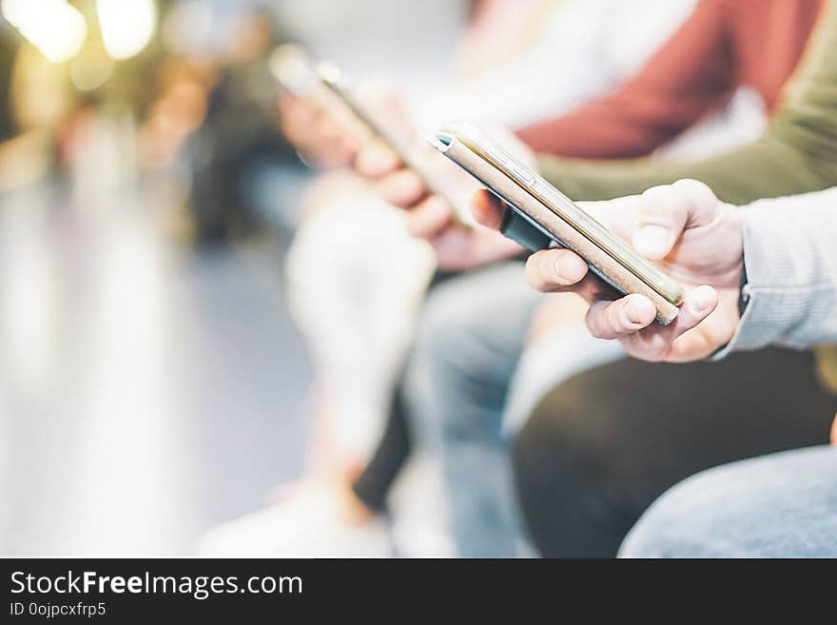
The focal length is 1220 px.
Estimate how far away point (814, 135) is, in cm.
73.2
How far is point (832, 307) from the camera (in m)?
0.664
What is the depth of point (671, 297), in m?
0.623
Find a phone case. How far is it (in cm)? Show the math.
Pixel: (555, 227)
Endpoints: (439, 142), (675, 317)
Size in pixels = sqrt((675 - 439)**2 + (317 - 142)**2) = 294 px
Physical size ~ 14.6 cm
Depth = focal length * physical size / size in pixels = 1220 * 14.6 / 294 = 60.6 cm
